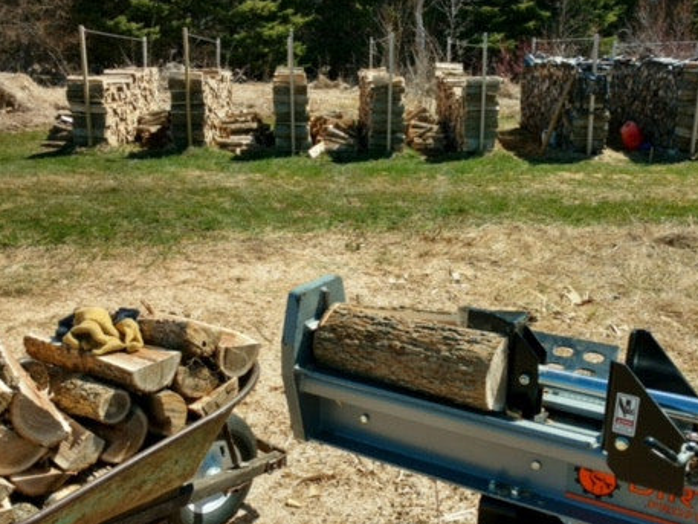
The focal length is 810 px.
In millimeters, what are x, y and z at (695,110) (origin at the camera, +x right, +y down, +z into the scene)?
(6401, -2792, 14884)

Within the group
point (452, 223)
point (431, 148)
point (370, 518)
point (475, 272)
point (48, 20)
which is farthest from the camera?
point (48, 20)

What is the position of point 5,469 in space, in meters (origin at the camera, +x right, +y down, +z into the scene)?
(-1.22, 0.74, 2.87)

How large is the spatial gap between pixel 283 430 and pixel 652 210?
7.35 metres

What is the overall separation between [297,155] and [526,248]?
689 centimetres

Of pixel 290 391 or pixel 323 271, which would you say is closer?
pixel 290 391

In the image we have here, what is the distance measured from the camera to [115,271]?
799cm

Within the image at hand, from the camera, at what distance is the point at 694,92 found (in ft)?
49.5

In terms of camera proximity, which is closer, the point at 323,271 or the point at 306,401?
the point at 306,401

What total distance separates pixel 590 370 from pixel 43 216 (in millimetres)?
8613

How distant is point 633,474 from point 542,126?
1548cm

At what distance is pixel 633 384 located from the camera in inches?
84.6

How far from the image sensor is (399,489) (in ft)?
14.6

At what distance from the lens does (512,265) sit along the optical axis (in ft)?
27.0

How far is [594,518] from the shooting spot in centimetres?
241

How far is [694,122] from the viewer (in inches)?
591

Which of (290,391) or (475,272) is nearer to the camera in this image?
(290,391)

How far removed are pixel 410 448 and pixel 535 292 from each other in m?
5.02

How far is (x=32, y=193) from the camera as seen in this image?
1142cm

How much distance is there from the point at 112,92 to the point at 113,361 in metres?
12.9

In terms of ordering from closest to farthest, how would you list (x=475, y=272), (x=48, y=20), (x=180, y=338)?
(x=180, y=338), (x=475, y=272), (x=48, y=20)

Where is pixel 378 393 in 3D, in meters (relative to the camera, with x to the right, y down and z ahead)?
(0.09, 0.42, 2.61)

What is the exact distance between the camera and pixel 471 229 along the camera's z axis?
31.1 ft
